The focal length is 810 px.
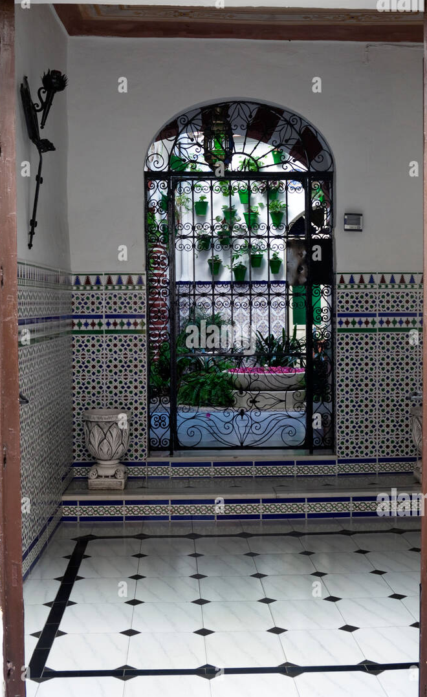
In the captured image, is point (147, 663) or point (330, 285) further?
point (330, 285)

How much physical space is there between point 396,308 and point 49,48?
333 centimetres

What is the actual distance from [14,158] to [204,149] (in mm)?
4266

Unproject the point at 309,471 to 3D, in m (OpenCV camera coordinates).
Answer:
(0.78, 1.00, 6.49)

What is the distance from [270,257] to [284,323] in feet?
1.96

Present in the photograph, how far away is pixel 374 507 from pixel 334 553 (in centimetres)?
93

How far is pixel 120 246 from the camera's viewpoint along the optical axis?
653 centimetres

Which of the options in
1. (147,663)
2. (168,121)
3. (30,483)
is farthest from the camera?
(168,121)

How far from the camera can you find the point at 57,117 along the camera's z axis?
615 centimetres

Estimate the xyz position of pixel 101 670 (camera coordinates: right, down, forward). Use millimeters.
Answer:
(-486, 1395, 3470)

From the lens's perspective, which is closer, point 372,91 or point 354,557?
point 354,557

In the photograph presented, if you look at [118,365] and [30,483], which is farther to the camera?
[118,365]

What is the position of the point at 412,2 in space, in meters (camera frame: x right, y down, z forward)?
(0.65, -1.13, 2.66)

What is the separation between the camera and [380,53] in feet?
21.9

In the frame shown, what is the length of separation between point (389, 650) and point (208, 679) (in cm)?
88

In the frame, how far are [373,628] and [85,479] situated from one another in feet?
10.3

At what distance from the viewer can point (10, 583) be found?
2.61 m

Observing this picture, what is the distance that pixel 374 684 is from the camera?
329 cm

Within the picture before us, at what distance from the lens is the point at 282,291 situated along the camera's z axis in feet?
22.7

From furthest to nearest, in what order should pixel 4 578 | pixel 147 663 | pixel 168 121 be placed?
pixel 168 121
pixel 147 663
pixel 4 578

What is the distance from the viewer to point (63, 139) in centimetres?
639

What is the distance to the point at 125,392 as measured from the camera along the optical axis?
256 inches

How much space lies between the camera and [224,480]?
21.0 ft
